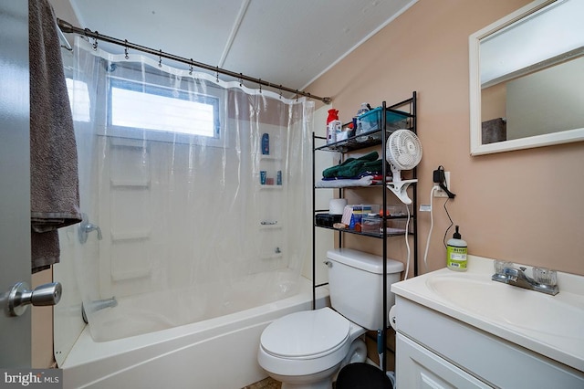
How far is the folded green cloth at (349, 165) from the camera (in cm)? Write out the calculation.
Edge pixels: (322, 174), (382, 161)
True span ~ 37.6 cm
Apparent span = sqrt((382 - 322)**2 + (174 - 161)**2) = 61 px
Focal length ~ 220 px
Depth = focal length * true span / apparent span = 220 * 37.6 / 61 = 135.6 cm
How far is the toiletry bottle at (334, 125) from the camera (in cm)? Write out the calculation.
Edge pixels: (333, 108), (333, 142)
True span ~ 25.2 cm
Apparent span = 142 - 108 = 34 px
Depth = focal length * true span / apparent span = 220 * 25.2 / 34 = 163.1 cm
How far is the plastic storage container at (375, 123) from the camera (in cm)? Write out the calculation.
Edge pixels: (356, 121), (408, 123)
True span ~ 30.0 cm
Apparent span = sqrt((408 - 356)**2 + (123 - 121)**2) = 52 px
Depth = focal length * true span / apparent span = 220 * 30.0 / 52 = 126.9 cm
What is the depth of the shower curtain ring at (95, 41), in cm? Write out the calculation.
Edge pixels: (94, 31), (96, 50)
True span ~ 10.9 cm
Apparent span = sqrt((96 - 94)**2 + (50 - 31)**2) = 19 px
Depth = focal length * true span / apparent span = 220 * 10.9 / 19 = 126.2 cm
